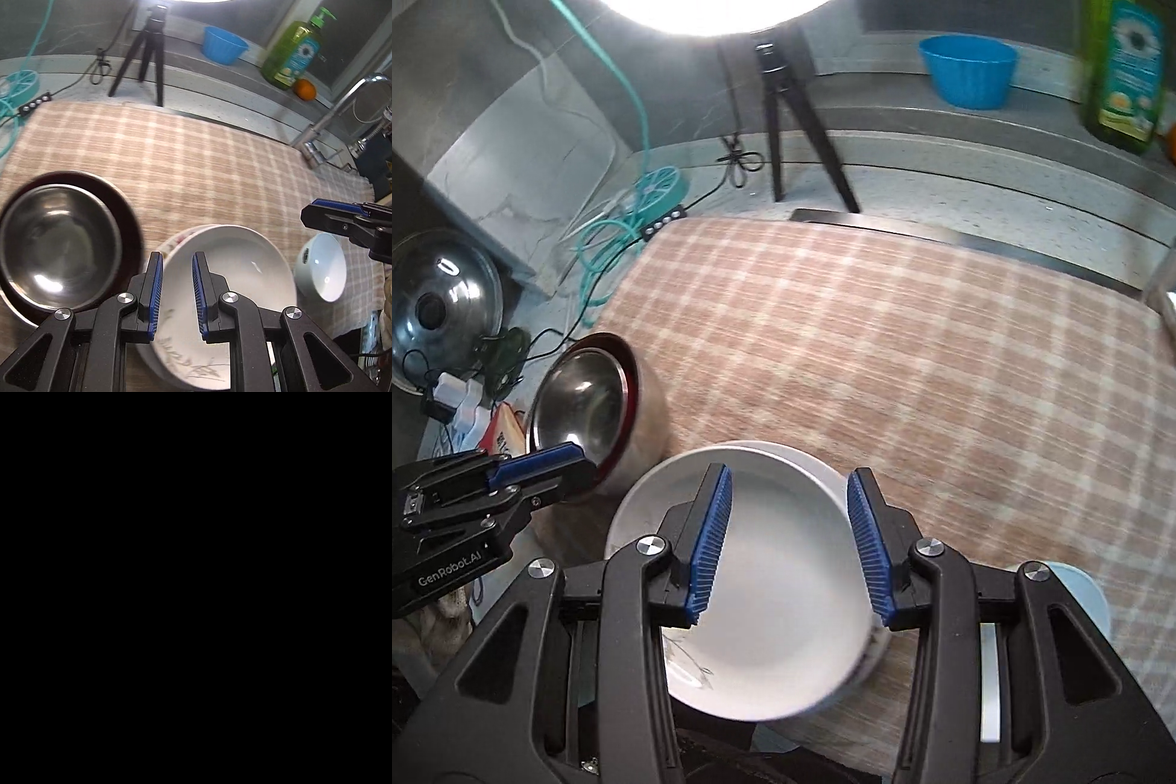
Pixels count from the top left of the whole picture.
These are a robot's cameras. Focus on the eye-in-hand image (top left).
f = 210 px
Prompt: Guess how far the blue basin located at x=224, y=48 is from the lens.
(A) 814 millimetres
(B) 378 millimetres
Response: (B) 378 millimetres

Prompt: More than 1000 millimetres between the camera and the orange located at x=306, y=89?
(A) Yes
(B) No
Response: (B) No

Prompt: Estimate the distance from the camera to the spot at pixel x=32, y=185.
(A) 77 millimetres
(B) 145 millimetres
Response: (B) 145 millimetres

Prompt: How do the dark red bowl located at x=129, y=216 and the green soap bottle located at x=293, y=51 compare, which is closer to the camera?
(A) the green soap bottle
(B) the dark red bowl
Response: (B) the dark red bowl

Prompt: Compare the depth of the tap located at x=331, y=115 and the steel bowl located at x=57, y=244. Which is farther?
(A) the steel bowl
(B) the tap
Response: (B) the tap

